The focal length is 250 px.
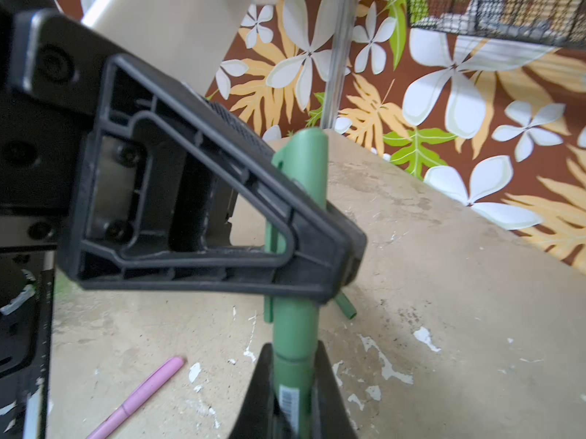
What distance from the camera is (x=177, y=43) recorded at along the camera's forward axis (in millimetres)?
94

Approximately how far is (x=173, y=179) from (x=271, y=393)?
0.223 ft

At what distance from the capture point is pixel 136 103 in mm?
70

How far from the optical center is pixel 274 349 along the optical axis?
0.069 meters

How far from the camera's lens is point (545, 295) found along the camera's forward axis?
37.8cm

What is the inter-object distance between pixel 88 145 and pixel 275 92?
2.271ft

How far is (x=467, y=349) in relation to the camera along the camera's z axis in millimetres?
306

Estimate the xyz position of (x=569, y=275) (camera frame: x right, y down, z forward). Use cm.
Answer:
(44.7, 8.5, 41.4)

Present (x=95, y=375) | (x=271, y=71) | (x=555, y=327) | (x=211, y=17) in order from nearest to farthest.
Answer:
(x=211, y=17)
(x=95, y=375)
(x=555, y=327)
(x=271, y=71)

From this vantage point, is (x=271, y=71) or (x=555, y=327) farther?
(x=271, y=71)

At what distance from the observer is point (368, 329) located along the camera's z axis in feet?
1.031

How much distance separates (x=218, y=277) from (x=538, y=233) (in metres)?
0.638

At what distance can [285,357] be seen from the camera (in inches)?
2.61

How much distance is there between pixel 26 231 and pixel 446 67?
68.0 cm

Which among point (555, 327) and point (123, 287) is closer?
point (123, 287)

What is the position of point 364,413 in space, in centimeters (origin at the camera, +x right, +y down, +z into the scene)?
(7.0, 18.0, 24.9)

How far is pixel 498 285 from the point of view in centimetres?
38.4
